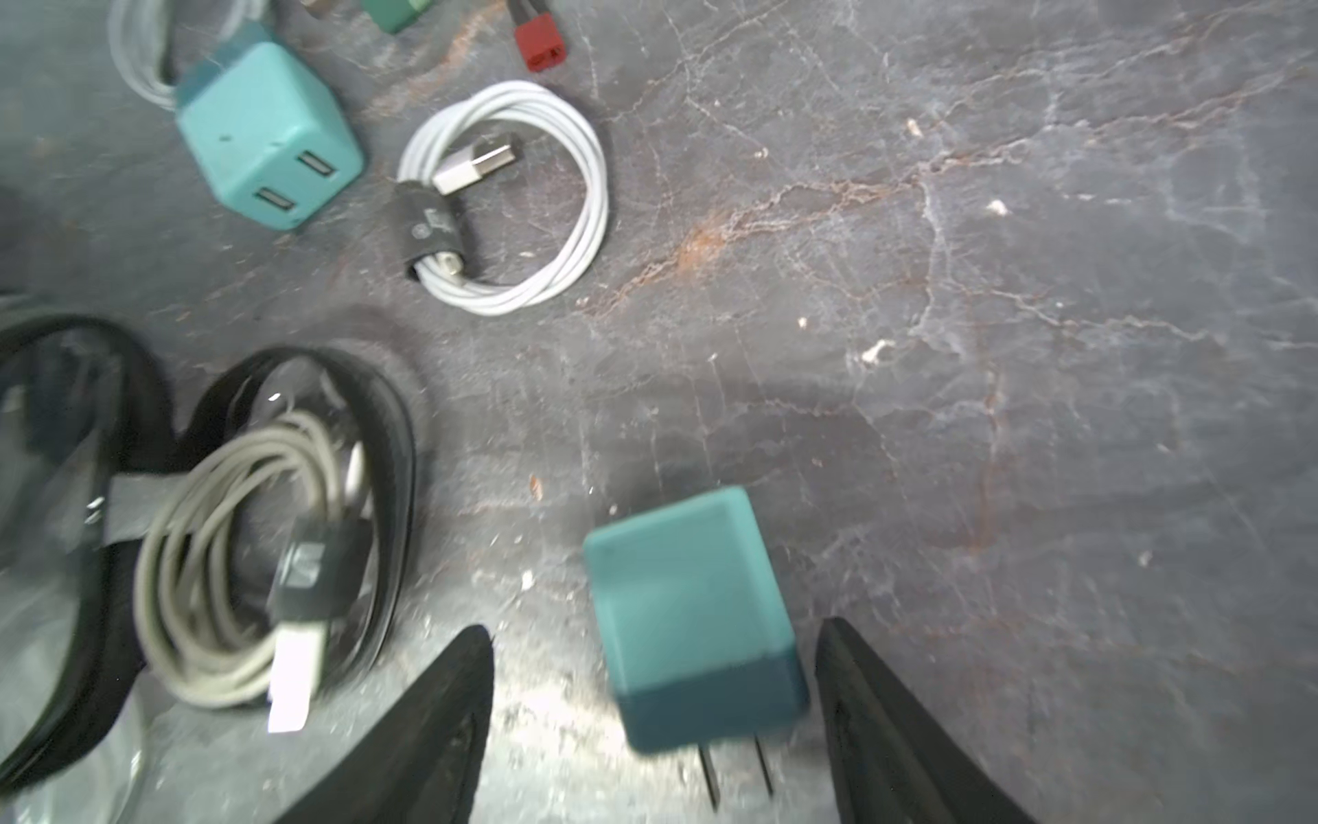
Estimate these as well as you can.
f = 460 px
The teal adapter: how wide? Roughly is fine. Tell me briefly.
Close to 4 cm.
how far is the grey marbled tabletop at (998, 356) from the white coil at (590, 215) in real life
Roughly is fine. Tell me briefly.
My estimate is 11 cm.
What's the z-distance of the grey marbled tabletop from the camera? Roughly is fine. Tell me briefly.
12 cm or so.
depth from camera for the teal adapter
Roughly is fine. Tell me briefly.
The teal adapter sits about 10 cm away.
